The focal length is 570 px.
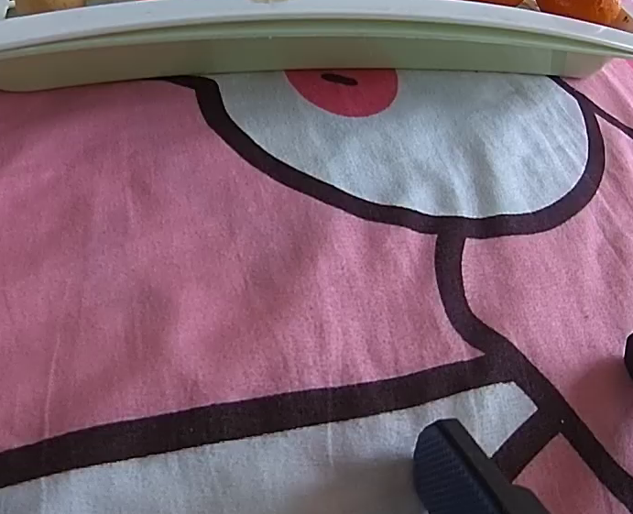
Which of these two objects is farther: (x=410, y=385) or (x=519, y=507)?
(x=410, y=385)

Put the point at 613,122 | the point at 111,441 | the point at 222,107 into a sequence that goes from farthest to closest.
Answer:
the point at 613,122, the point at 222,107, the point at 111,441

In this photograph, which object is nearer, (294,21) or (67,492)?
(67,492)

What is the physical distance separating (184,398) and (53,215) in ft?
0.204

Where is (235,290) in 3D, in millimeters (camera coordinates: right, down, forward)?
(-19, 8, 133)

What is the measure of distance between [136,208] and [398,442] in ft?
0.291

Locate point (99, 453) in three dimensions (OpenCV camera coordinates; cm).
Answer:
(-4.2, 4.0, 10.2)

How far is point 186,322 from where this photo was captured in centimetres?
12.5

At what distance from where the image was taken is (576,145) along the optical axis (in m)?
0.206

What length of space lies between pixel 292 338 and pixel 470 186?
8.2cm

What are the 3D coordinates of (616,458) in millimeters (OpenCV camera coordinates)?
(83, 51, 127)

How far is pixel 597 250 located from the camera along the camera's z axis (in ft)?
0.561

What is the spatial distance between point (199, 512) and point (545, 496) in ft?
0.263

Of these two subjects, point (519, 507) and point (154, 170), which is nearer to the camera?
point (519, 507)

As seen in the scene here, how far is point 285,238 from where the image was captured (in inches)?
5.76

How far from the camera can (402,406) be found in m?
0.125

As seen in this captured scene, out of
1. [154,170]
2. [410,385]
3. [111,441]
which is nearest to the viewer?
[111,441]

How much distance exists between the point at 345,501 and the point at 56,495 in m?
0.058

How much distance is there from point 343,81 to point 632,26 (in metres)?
0.159

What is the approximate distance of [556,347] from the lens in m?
0.144

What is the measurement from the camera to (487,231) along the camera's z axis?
164 millimetres

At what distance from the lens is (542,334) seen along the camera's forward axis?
145 mm

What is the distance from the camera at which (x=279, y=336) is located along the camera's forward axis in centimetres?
12.8
